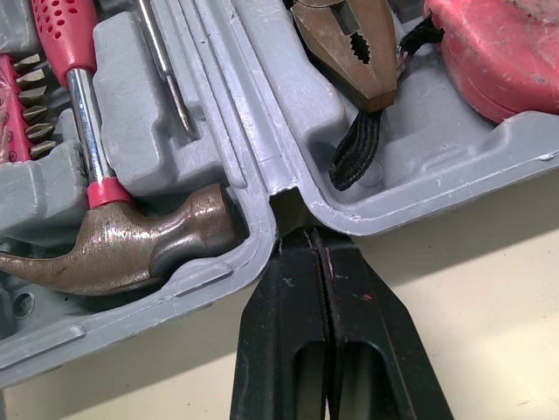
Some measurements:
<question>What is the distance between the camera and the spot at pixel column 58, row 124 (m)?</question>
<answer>Maybe 0.123 meters.</answer>
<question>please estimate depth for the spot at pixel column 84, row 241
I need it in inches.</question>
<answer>3.9 inches, roughly.</answer>
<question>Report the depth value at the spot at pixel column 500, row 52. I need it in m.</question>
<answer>0.083 meters from the camera.</answer>
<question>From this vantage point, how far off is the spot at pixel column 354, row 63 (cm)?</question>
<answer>Its depth is about 9.6 centimeters.</answer>
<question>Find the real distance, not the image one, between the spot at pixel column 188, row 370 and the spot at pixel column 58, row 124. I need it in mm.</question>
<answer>I'd say 97 millimeters.</answer>
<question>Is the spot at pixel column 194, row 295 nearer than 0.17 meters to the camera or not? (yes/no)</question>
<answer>Yes</answer>
